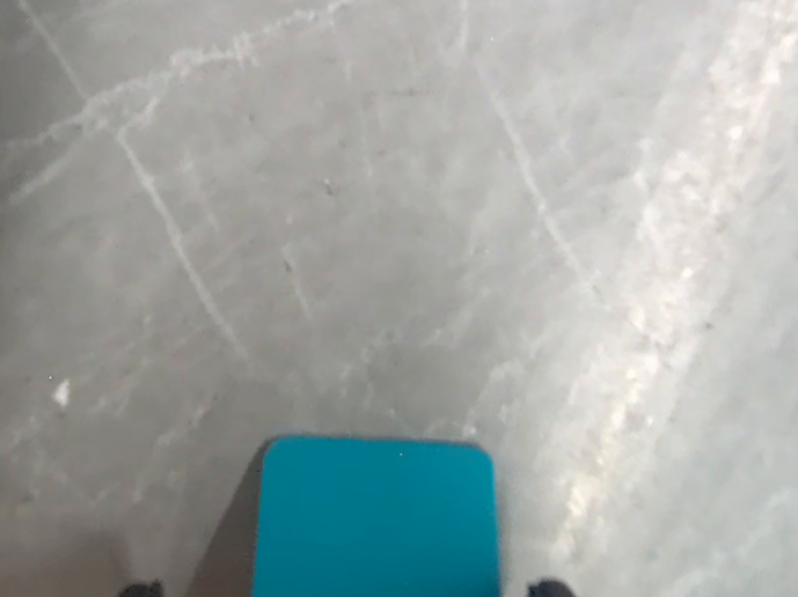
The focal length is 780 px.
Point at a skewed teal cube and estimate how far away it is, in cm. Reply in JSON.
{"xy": [376, 577], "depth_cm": 9.2}
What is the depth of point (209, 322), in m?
0.102
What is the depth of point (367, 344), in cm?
10.2
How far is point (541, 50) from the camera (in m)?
0.095
